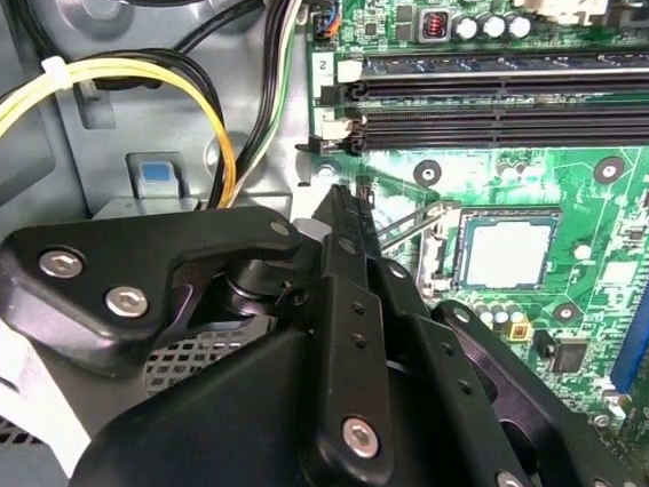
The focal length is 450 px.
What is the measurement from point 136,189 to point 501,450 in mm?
190

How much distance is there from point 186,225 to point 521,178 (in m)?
0.15

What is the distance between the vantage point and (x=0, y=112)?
109 mm

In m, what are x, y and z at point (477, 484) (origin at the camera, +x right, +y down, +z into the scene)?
(0.022, 0.034, 0.065)

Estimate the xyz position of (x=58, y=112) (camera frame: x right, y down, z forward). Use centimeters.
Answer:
(-11.6, -5.7, 19.4)

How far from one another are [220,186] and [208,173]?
0.110ft

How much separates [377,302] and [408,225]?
0.11m

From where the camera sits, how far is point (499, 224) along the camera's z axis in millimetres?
200

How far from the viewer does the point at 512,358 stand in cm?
11.2

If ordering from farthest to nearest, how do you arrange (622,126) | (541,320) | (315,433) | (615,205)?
(541,320) → (615,205) → (622,126) → (315,433)

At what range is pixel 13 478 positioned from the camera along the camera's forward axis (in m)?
0.09

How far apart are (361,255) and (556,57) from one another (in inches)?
4.31

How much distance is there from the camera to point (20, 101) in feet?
0.36

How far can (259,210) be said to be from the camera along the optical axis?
0.12 meters

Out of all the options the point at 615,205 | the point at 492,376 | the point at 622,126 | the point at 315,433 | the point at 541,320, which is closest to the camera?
the point at 315,433

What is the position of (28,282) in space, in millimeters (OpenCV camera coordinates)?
(-43, 6, 64)

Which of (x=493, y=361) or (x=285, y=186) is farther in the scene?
(x=285, y=186)

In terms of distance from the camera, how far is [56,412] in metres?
0.06

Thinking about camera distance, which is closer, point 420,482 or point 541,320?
point 420,482

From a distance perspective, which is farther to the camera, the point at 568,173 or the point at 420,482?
the point at 568,173

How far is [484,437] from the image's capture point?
0.07m

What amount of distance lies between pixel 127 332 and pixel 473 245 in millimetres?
171

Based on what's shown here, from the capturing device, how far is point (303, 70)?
18.0 centimetres
